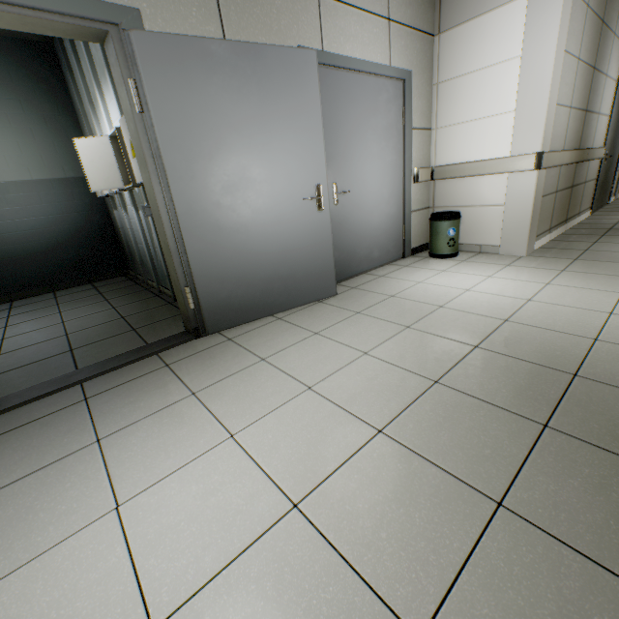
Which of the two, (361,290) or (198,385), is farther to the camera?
(361,290)

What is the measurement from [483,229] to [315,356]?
3262mm

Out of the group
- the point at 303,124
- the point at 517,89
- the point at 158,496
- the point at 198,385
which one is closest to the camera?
the point at 158,496

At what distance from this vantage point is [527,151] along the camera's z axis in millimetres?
3436

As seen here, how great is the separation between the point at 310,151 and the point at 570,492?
2.64 m

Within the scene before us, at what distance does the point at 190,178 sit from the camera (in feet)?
7.18

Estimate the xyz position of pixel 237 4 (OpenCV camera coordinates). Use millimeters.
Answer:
(-529, -2240, 2271)

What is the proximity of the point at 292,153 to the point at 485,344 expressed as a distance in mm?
2036

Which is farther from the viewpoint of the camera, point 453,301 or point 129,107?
point 453,301

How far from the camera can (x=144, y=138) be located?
81.3 inches

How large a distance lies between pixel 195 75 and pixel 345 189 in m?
1.74

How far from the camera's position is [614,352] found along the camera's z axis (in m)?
1.78

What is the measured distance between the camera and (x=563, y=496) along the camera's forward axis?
106 cm

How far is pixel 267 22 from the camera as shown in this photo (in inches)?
96.0

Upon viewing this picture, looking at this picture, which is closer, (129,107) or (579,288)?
(129,107)

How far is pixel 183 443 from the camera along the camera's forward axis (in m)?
1.49

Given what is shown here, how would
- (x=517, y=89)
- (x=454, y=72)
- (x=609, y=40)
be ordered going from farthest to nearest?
(x=609, y=40)
(x=454, y=72)
(x=517, y=89)

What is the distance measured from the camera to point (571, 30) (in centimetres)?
328

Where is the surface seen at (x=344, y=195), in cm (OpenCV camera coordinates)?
(38, -123, 335)

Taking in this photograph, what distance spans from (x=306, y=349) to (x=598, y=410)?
5.15 feet

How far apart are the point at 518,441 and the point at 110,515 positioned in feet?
5.41

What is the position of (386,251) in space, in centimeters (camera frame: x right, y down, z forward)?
(100, -75, 404)

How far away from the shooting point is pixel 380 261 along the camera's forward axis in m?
4.00
